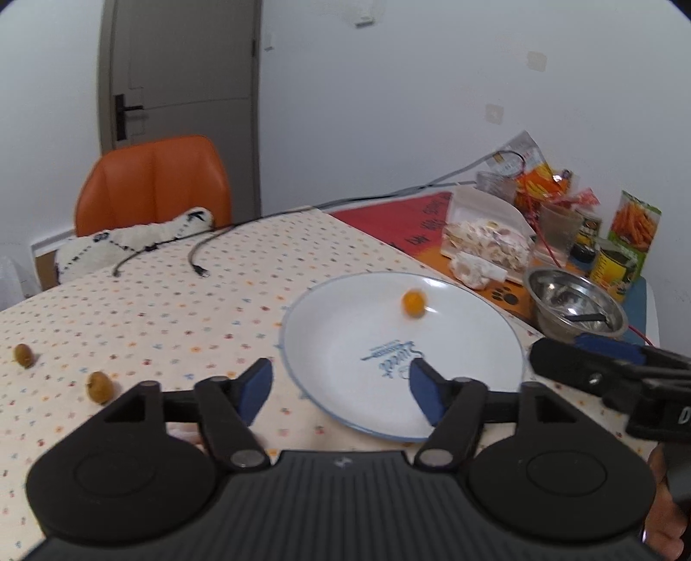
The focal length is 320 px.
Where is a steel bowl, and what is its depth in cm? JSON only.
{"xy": [560, 293], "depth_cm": 35.4}
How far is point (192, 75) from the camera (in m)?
1.261
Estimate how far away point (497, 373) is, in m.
0.244
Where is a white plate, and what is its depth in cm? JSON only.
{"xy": [349, 341], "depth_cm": 30.1}
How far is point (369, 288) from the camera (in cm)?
33.9
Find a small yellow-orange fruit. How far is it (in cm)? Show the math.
Location: (413, 300)
Edge pixels: (413, 289), (413, 317)
Size in pixels = 317 - 289 = 28 px
True size ~ 2.9 cm
Distance = focal length * true size / size in pixels = 320 * 2.9 / 28 = 33.1 cm
